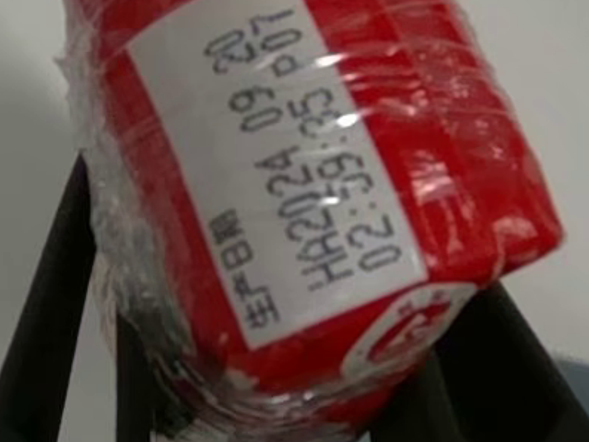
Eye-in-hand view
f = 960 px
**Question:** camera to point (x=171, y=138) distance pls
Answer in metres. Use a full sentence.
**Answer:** In camera coordinates, point (x=171, y=138) has a depth of 0.074 m.

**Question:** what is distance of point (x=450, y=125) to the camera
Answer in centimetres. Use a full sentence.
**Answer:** The distance from the camera to point (x=450, y=125) is 7.3 cm.

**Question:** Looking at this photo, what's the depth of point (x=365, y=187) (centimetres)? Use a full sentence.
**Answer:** The camera sees point (x=365, y=187) at a depth of 7.1 cm.

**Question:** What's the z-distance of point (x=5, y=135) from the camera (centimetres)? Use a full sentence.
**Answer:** The camera sees point (x=5, y=135) at a depth of 25.3 cm.

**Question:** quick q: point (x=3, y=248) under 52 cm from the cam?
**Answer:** Yes

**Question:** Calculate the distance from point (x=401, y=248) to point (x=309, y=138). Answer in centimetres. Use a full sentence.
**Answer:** In the real scene, point (x=401, y=248) and point (x=309, y=138) are separated by 1.1 cm, point to point.

